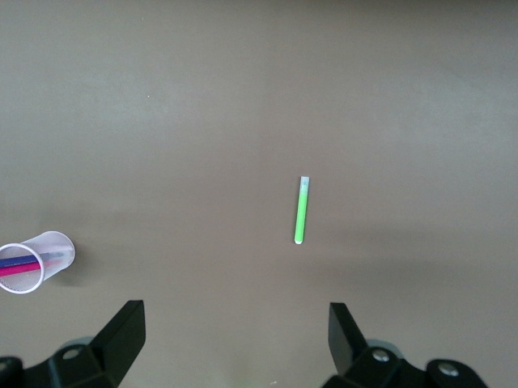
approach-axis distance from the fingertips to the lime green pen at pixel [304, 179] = 43 cm.
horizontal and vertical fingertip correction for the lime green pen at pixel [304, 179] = 10 cm right, then 4 cm up.
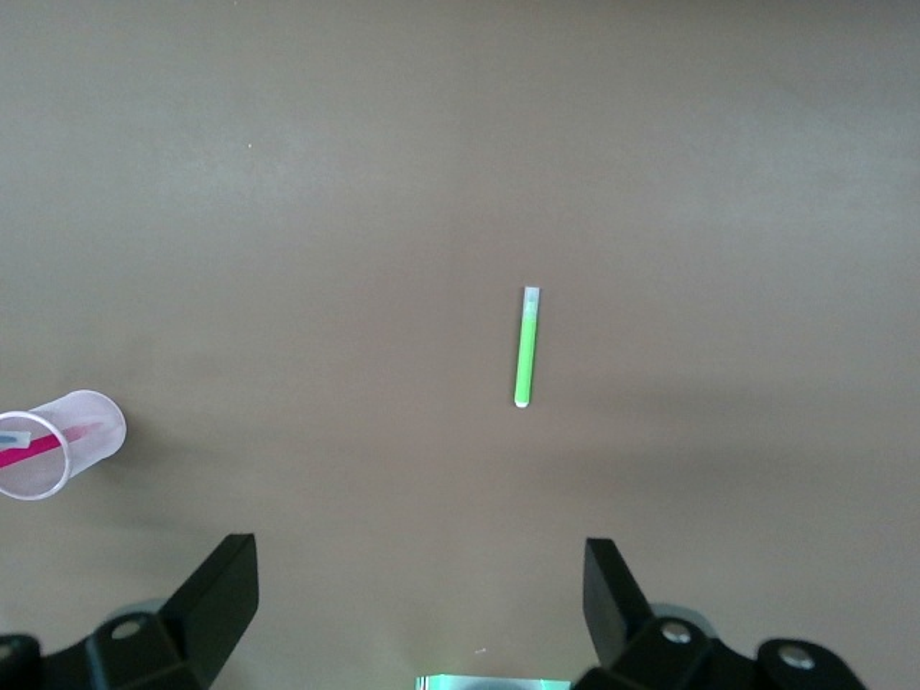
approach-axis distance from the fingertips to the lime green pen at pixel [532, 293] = 43 cm.
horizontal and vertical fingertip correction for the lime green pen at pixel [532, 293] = 9 cm right, then 7 cm up.
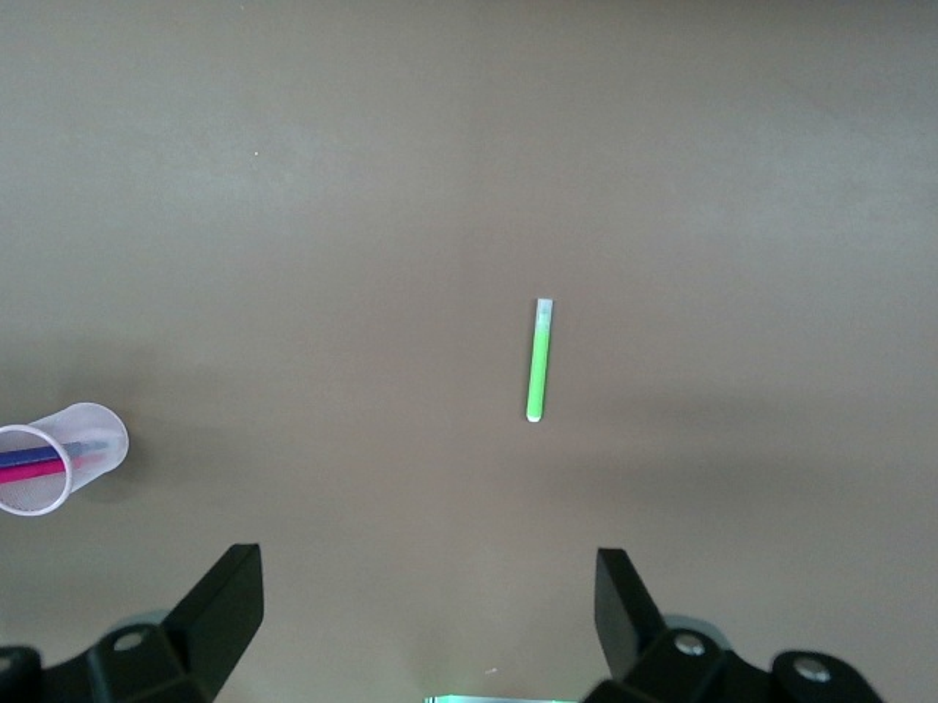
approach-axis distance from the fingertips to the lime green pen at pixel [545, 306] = 43 cm.
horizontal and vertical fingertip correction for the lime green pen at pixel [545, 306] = 9 cm right, then 6 cm up.
